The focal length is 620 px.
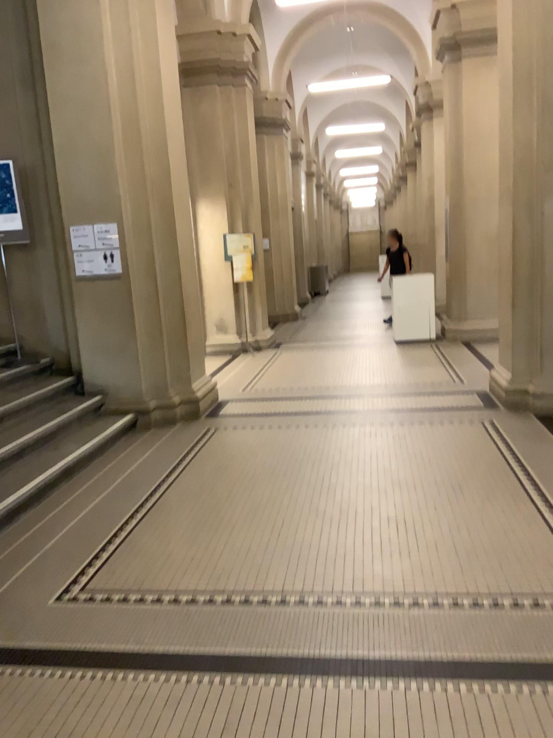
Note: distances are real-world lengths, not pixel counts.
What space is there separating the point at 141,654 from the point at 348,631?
31.5 inches

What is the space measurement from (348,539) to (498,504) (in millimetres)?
916

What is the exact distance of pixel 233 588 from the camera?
2.79 m

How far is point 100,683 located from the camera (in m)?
2.20

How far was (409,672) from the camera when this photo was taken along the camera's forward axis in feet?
7.11

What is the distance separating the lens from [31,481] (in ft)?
13.0

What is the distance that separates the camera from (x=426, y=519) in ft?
10.9

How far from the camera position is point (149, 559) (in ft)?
10.2

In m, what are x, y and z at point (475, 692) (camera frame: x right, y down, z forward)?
(0.65, 1.08, 2.05)

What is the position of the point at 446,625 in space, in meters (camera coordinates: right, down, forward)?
(0.66, 1.00, 2.40)

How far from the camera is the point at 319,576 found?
2836 mm

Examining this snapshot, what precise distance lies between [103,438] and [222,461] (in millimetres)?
1062

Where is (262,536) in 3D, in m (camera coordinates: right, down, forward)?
(-0.08, 0.90, 3.28)

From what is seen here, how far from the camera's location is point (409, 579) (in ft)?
9.04

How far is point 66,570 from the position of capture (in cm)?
304

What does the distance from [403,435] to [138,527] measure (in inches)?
88.5

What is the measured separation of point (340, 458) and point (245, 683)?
2343 mm
